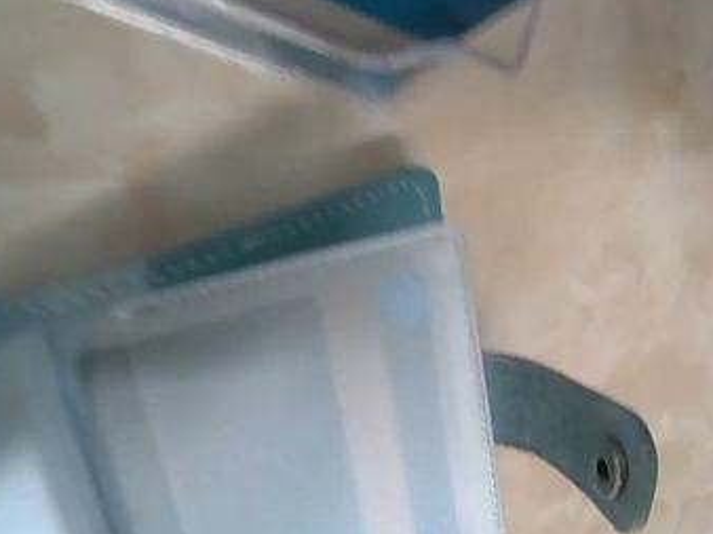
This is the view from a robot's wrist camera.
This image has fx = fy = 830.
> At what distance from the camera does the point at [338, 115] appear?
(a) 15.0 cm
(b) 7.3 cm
(a)
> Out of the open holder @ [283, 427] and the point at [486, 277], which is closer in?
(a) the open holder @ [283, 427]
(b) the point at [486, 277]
(a)
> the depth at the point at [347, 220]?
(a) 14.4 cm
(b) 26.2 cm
(a)
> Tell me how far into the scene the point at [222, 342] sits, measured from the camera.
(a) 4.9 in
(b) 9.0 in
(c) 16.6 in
(a)
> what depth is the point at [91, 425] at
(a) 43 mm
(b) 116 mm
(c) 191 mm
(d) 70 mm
(b)
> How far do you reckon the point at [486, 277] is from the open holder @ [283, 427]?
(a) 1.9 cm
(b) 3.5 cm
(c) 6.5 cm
(c)
